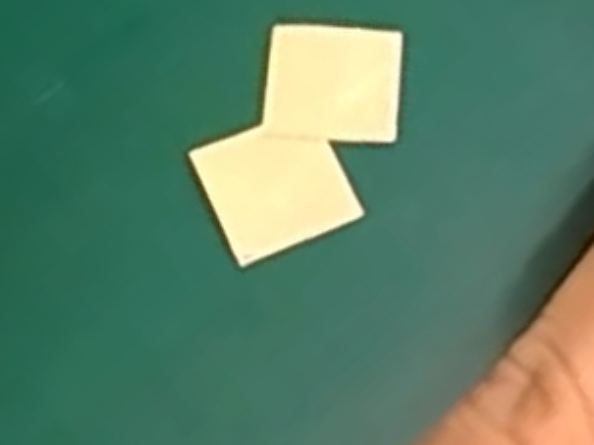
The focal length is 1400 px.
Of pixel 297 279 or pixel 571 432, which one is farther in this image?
pixel 297 279

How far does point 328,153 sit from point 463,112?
17 mm

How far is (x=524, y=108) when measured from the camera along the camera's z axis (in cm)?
16.2

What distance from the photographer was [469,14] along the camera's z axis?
0.554 ft

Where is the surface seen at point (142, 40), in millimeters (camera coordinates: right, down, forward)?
(-18, -22, 167)

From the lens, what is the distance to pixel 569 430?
0.107 metres

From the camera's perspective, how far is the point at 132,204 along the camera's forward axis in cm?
15.8

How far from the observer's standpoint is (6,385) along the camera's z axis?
15.3 cm

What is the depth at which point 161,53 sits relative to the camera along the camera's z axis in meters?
0.166

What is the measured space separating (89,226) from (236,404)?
0.089 ft

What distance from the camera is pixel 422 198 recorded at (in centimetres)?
15.9

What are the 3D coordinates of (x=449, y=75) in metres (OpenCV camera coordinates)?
(0.018, -0.017, 0.165)

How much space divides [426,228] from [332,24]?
29 millimetres

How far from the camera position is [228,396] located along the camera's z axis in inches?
5.85

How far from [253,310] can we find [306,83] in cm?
2.8

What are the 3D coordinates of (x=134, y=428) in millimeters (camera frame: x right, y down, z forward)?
(-17, 21, 148)

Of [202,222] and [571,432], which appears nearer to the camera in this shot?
[571,432]

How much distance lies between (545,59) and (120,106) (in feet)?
0.166

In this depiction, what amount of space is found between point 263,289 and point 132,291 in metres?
0.014

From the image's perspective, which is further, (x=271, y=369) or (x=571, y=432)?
(x=271, y=369)

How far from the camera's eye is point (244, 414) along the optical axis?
0.148 meters
